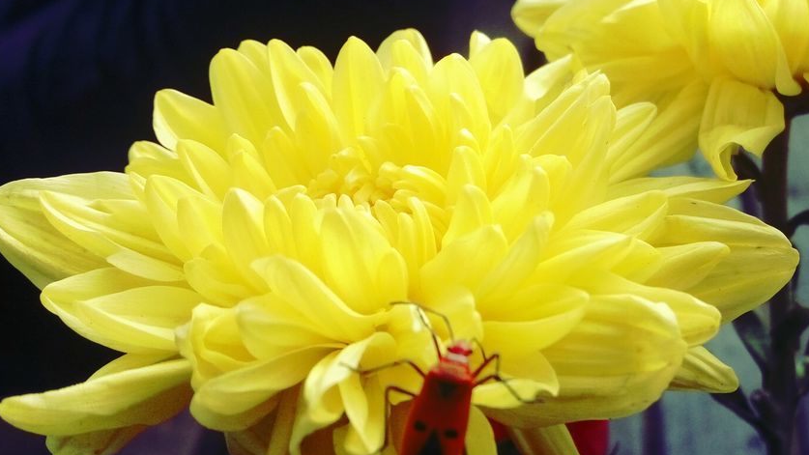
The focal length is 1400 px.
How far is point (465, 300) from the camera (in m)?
0.118
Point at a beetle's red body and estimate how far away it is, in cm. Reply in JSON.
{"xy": [437, 430], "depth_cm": 10.9}
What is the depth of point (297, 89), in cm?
13.8
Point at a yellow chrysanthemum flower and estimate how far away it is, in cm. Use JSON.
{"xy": [362, 235], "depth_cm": 12.0}
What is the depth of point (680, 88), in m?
0.149
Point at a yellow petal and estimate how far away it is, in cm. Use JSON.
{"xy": [106, 398], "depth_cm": 11.8}
